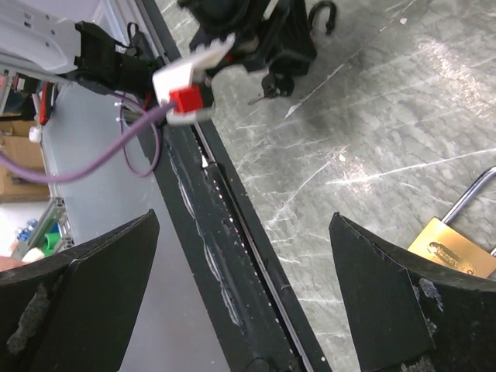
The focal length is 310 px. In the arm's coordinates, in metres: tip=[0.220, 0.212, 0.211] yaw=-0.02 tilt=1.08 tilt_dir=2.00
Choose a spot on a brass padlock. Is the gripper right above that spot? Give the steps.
Brass padlock: at (439, 244)
Spot straight below the gripper: (375, 210)
Offset right in the picture ≈ 0.058 m
Offset up in the picture ≈ -0.027 m
Picture right, in the arm's axes = (cos(yaw), sin(yaw)) = (cos(-0.02), sin(-0.02)) = (1.000, -0.020)
Picture up, in the arm's axes = (-sin(yaw), cos(yaw)) = (0.020, 1.000)
Move = offset right × picture right + offset up × picture up = 0.058 × (1.000, -0.020) + (-0.027) × (0.020, 1.000) = (0.057, -0.028) m
Target = tip + move = (0.220, 0.212) + (0.057, -0.028) = (0.277, 0.184) m
Length of the move = √(0.057² + (-0.028)²) = 0.064 m
Lined up (within 0.02 m)? 0.064 ≥ 0.02, so no
